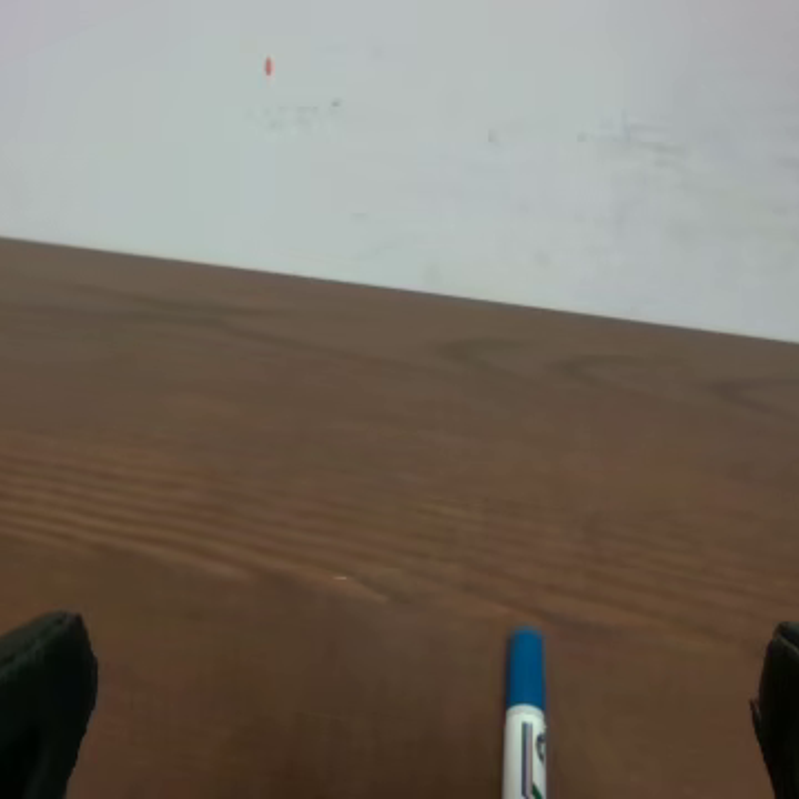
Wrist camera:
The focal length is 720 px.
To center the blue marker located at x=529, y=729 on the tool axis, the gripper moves 3.9 cm to the right and 14.5 cm down.
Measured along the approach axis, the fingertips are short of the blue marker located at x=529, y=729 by 10.8 cm.
